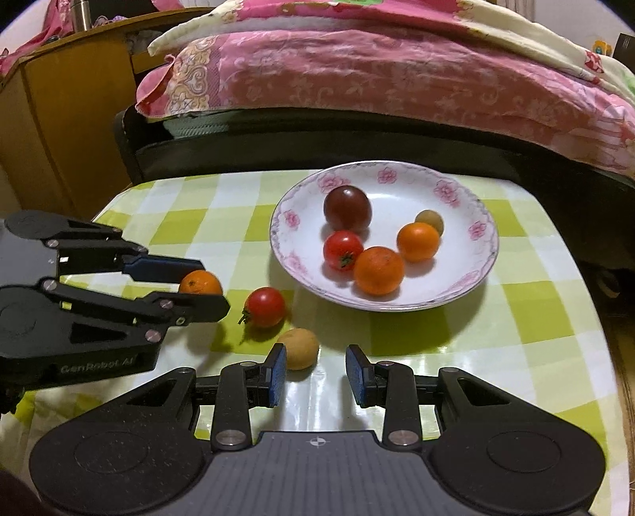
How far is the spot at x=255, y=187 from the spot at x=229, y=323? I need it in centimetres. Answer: 17.4
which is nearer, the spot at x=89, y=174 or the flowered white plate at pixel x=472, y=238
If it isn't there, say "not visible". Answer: flowered white plate at pixel x=472, y=238
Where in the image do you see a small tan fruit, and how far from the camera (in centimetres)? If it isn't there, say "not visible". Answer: x=299, y=348, 16.8 centimetres
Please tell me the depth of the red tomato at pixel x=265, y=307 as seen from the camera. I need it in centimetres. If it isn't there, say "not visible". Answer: 19.2
